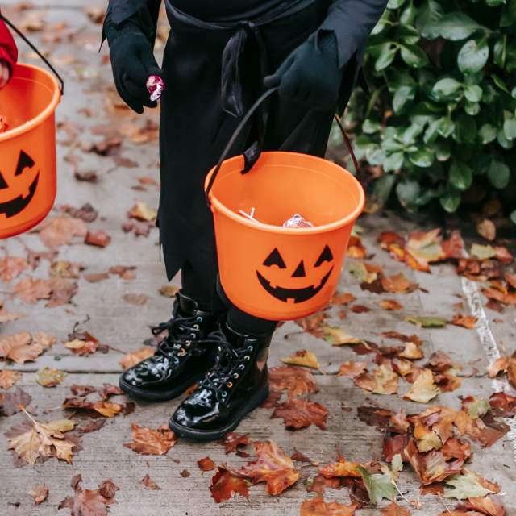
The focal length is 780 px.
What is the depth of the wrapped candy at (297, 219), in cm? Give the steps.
Opposite edges: (282, 225), (313, 224)
Physical size: about 8.8 cm
Size in the image = sqrt((313 - 282)^2 + (225 - 224)^2) = 31 px
Depth = focal length * physical size / size in the image = 780 * 8.8 / 31 = 221.4 cm
